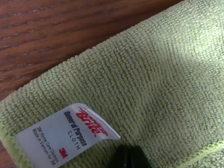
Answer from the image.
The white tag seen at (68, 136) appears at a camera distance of 88 millimeters.
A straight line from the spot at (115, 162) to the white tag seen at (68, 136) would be 28 millimeters long.
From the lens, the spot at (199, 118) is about 91 millimeters away.
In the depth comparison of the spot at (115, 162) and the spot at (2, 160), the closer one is the spot at (115, 162).
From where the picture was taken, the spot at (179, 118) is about 91 millimeters away.
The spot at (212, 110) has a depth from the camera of 91 millimeters.
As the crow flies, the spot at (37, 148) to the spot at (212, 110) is 89 millimeters.
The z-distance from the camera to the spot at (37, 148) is 87 millimeters.
